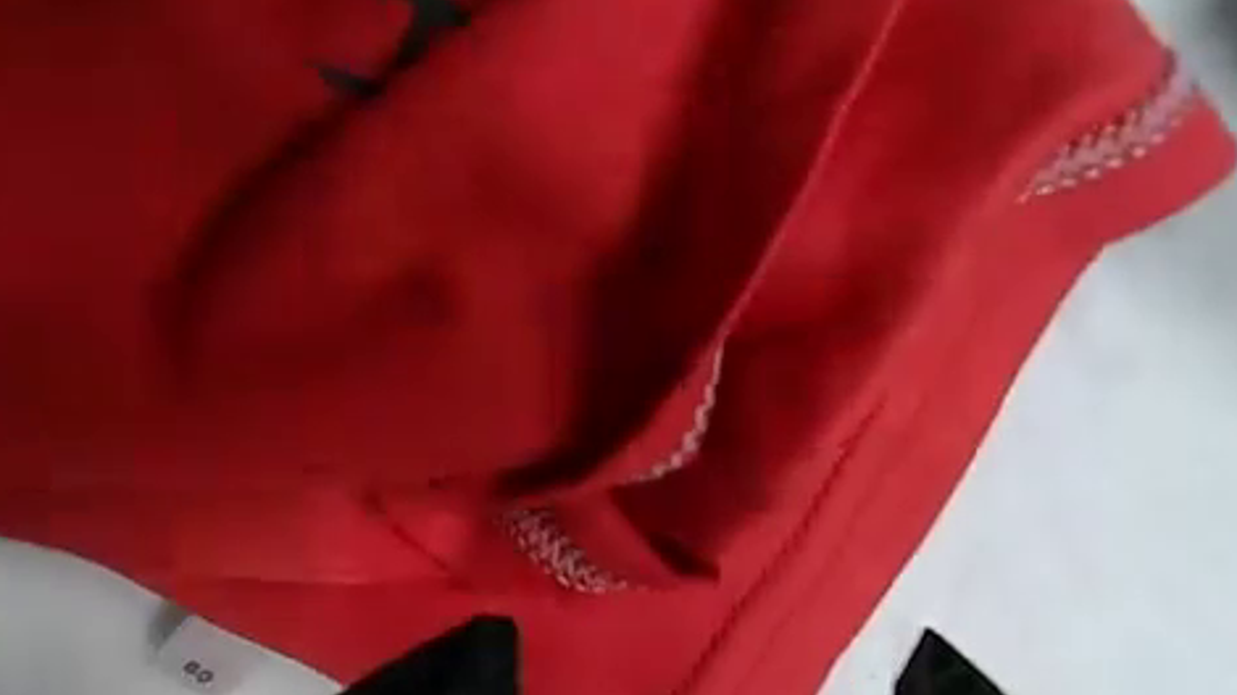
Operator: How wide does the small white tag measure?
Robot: About 1.4cm.
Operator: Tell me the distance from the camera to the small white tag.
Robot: About 18.8cm.
